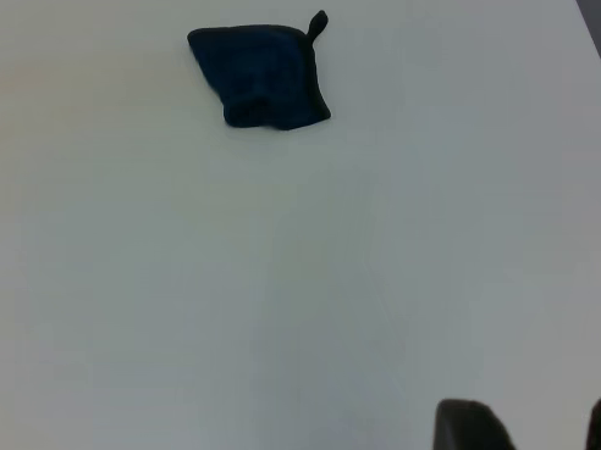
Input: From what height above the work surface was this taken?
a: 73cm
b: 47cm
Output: b: 47cm
